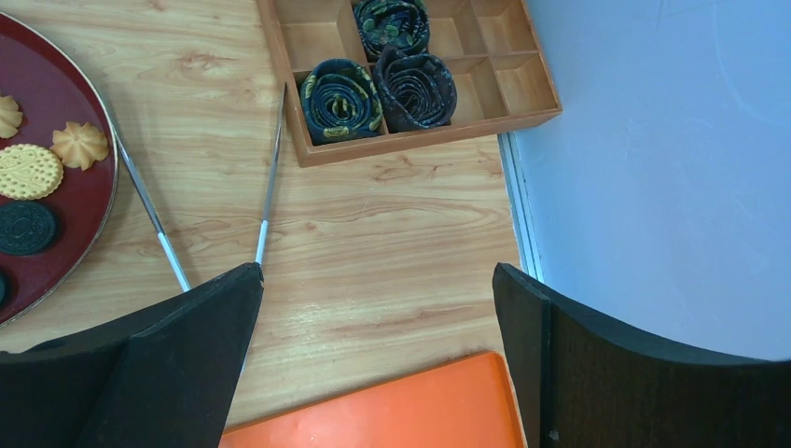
If the black cookie @ x=28, y=224 were pushed directly toward the centre of the photo, which way would it move in the image, right or left?
right

Pushing it away from the image centre, which direction does the golden cookie @ x=31, y=170 go: left or right?
left

To push the black cookie @ x=28, y=224 off the farther of the photo's left and right edges, which side of it do I poke, left or right?
left

